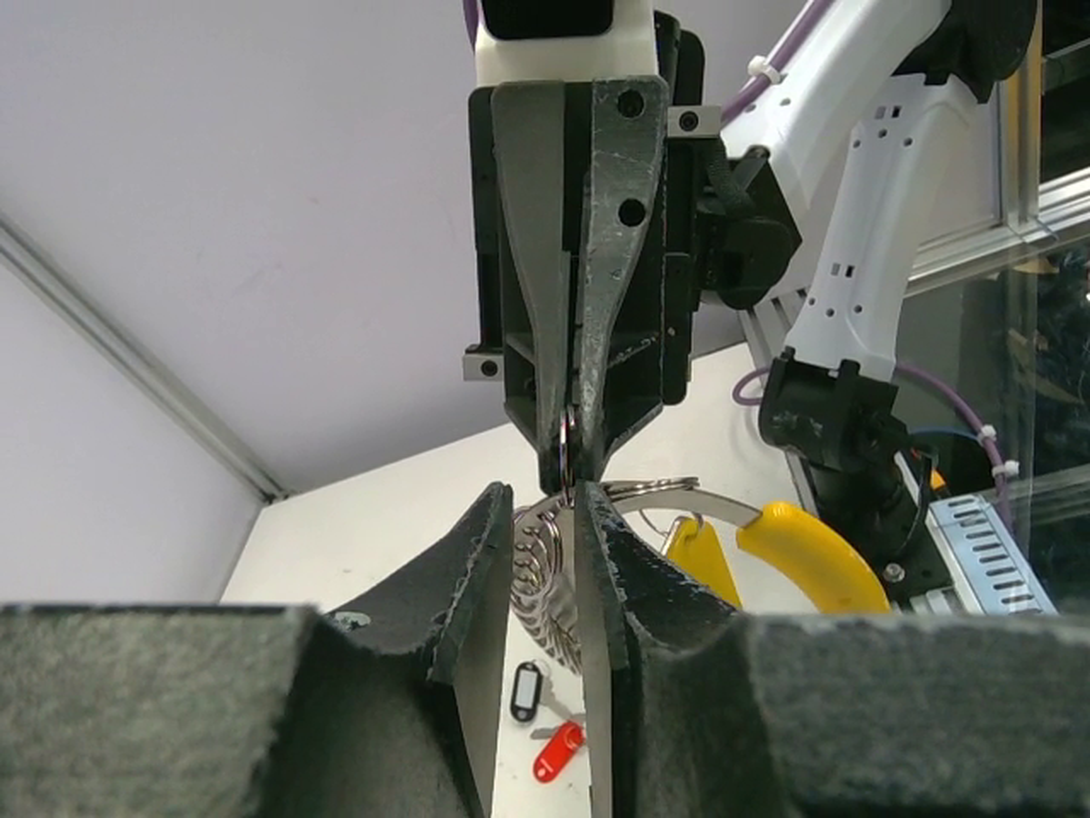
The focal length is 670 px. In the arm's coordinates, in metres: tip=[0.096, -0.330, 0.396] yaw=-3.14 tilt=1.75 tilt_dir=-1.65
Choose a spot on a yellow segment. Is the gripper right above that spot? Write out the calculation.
Yellow segment: at (792, 541)
Where the gripper would land: below the picture
Offset right in the picture ≈ 0.046 m
Offset up in the picture ≈ -0.001 m
Picture right, in the arm's axes = (cos(yaw), sin(yaw)) = (cos(-3.14), sin(-3.14)) = (-1.000, -0.002)
Picture up, in the arm's axes = (-sin(yaw), cos(yaw)) = (0.002, -1.000)
Move = offset right × picture right + offset up × picture up = 0.046 × (-1.000, -0.002) + (-0.001) × (0.002, -1.000) = (-0.046, 0.001) m
Goal = tip + move = (0.096, -0.330) + (-0.046, 0.001) = (0.050, -0.329) m
Distance to move = √((-0.046)² + 0.001²) = 0.046 m
Lined up (within 0.02 m)? 0.046 ≥ 0.02, so no
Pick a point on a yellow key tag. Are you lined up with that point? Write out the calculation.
Yellow key tag: at (694, 549)
Where the gripper would land: below the picture
Offset right in the picture ≈ 0.022 m
Offset up in the picture ≈ 0.010 m
Picture right, in the arm's axes = (cos(yaw), sin(yaw)) = (cos(-3.14), sin(-3.14)) = (-1.000, -0.002)
Picture up, in the arm's axes = (-sin(yaw), cos(yaw)) = (0.002, -1.000)
Move = offset right × picture right + offset up × picture up = 0.022 × (-1.000, -0.002) + 0.010 × (0.002, -1.000) = (-0.022, -0.010) m
Goal = tip + move = (0.096, -0.330) + (-0.022, -0.010) = (0.074, -0.340) m
Distance to move = √((-0.022)² + (-0.010)²) = 0.024 m
Lined up (within 0.02 m)? 0.024 ≥ 0.02, so no
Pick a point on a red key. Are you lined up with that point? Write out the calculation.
Red key: at (562, 748)
Where the gripper would land: below the picture
Offset right in the picture ≈ -0.167 m
Offset up in the picture ≈ 0.129 m
Picture right, in the arm's axes = (cos(yaw), sin(yaw)) = (cos(-3.14), sin(-3.14)) = (-1.000, -0.002)
Picture up, in the arm's axes = (-sin(yaw), cos(yaw)) = (0.002, -1.000)
Move = offset right × picture right + offset up × picture up = -0.167 × (-1.000, -0.002) + 0.129 × (0.002, -1.000) = (0.167, -0.129) m
Goal = tip + move = (0.096, -0.330) + (0.167, -0.129) = (0.263, -0.459) m
Distance to move = √(0.167² + (-0.129)²) = 0.211 m
Lined up (within 0.02 m)? 0.211 ≥ 0.02, so no
